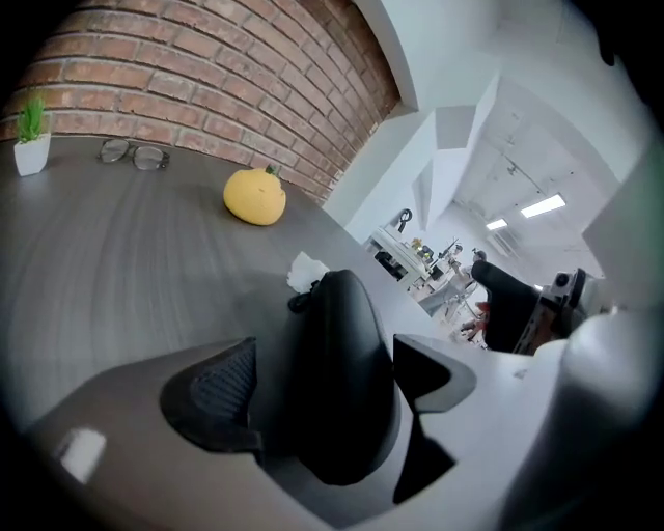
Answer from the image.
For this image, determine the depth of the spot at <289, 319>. 14.4 cm
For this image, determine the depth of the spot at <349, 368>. 9.1 cm
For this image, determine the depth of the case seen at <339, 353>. 9.8 cm
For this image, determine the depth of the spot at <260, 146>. 42.0 cm
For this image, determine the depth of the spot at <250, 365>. 9.3 cm
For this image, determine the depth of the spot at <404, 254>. 111.5 cm
